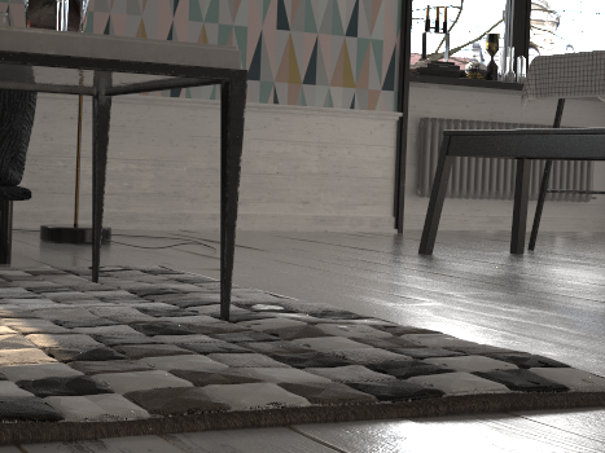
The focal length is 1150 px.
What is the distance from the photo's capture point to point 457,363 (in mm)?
1656

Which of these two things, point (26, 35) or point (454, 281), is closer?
point (26, 35)

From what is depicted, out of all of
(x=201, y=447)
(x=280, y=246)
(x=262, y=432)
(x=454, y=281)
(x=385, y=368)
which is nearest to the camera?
(x=201, y=447)

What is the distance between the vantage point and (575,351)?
2.04 m

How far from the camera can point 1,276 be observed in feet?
8.66

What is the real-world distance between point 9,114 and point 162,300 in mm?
1060

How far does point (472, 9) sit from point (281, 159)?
4017cm

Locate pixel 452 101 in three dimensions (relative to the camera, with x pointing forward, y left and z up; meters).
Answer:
(6.24, -0.81, 0.68)

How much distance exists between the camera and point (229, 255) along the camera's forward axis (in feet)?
6.65

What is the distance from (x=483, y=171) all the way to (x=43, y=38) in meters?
4.65

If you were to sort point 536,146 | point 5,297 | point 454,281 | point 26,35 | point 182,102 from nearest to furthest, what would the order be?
point 26,35
point 5,297
point 454,281
point 536,146
point 182,102

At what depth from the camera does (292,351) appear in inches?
67.6

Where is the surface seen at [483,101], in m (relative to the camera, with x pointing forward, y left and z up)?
(6.34, -0.99, 0.69)

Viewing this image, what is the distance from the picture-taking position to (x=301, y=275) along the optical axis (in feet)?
10.6

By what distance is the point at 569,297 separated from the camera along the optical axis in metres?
2.97

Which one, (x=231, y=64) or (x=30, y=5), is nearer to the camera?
(x=231, y=64)

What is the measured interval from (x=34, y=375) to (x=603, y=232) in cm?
572

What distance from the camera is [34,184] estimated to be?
15.8ft

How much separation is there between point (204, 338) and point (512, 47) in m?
4.62

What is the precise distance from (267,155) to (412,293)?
102 inches

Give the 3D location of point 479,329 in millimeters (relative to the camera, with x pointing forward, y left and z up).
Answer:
(2237, -338, -197)

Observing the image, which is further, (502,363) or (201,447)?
(502,363)

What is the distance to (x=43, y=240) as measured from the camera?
404 cm
